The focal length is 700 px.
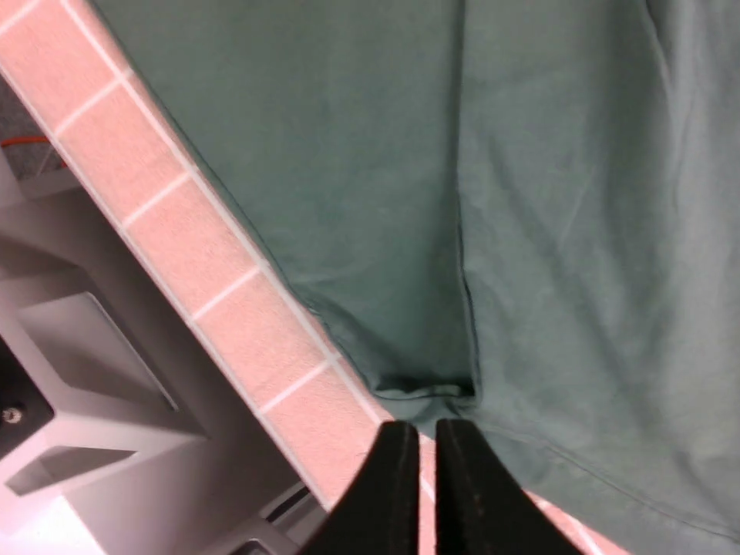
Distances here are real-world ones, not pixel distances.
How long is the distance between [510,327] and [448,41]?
11.6 centimetres

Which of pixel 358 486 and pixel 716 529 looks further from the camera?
pixel 716 529

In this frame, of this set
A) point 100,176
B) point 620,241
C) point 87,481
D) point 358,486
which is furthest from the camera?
point 87,481

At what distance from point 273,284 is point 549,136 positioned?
0.424 feet

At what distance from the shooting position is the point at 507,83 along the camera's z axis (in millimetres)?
272

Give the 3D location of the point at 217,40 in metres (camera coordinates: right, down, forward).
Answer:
(-0.063, -0.099, 0.298)

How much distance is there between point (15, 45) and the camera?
0.318m

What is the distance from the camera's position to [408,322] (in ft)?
0.942

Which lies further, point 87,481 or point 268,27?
point 87,481

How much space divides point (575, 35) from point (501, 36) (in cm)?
2.8

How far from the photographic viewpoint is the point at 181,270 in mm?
310

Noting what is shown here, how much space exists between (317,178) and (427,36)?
7.2cm

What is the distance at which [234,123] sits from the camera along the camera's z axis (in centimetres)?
29.8

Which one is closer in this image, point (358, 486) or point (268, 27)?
point (358, 486)

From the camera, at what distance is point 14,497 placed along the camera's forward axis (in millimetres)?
374

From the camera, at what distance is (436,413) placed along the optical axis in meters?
0.286

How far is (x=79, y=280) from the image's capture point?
54.2 centimetres

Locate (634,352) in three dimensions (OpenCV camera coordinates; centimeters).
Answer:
(10.3, 2.9, 27.0)

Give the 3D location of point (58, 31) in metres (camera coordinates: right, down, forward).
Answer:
(-0.135, -0.107, 0.314)

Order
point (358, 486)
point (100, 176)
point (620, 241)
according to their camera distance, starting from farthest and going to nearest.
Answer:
point (100, 176) > point (620, 241) > point (358, 486)

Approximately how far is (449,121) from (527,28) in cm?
4.6

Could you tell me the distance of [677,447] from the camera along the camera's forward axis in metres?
0.269

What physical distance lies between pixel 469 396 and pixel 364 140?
0.371ft
